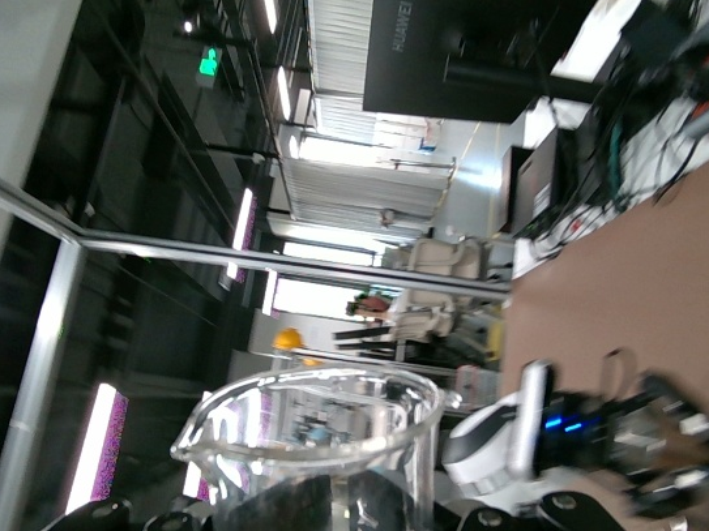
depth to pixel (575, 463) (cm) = 42.1
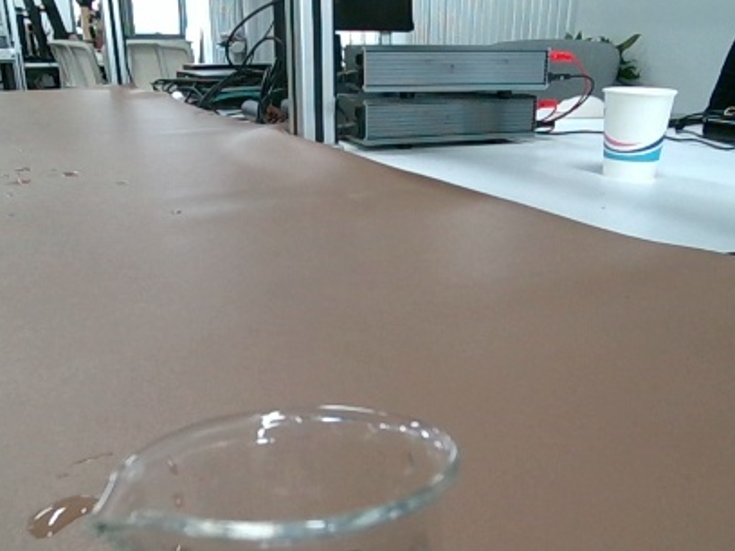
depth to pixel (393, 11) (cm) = 111.6
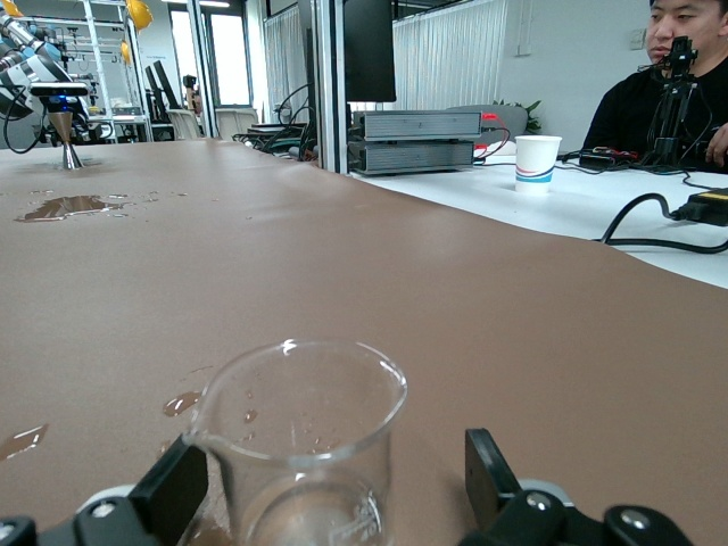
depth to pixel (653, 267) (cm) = 35.0
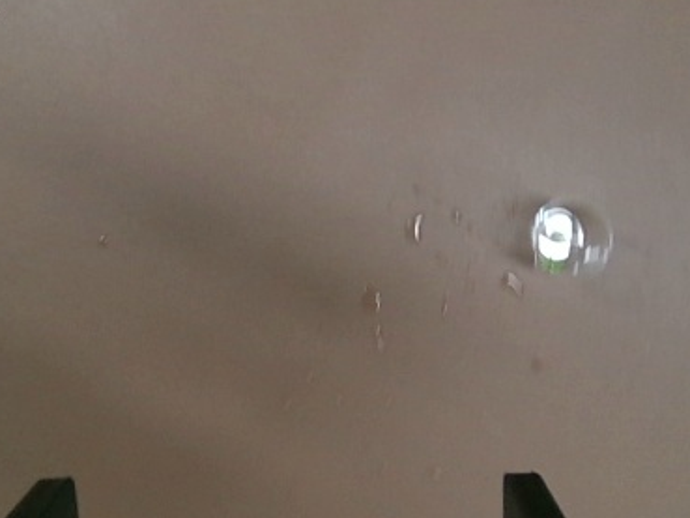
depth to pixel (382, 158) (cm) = 53.5
